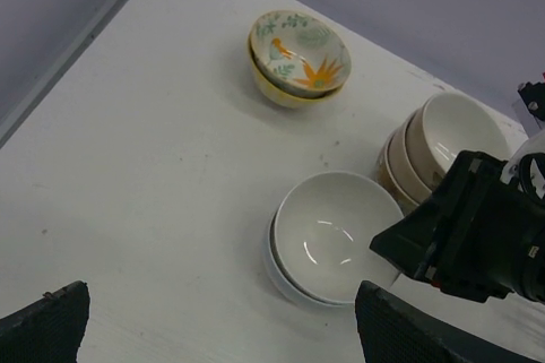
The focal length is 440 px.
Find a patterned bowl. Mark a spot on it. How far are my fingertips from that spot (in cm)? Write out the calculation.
Where the fingertips would meet: at (216, 314), depth ≈ 14.8 cm
Patterned bowl: at (299, 54), depth ≈ 55.1 cm
Forward = object depth - fingertip depth = 55.1 - 14.8 = 40.3 cm
Right of the fingertips ≈ 8.1 cm
Down from the fingertips ≈ -25.8 cm
Distance = √(forward² + right² + down²) = √(40.3² + 8.1² + (-25.8)²) = 48.5 cm
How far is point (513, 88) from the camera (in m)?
0.646
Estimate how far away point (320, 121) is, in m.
0.544
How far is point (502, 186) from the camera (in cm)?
28.8
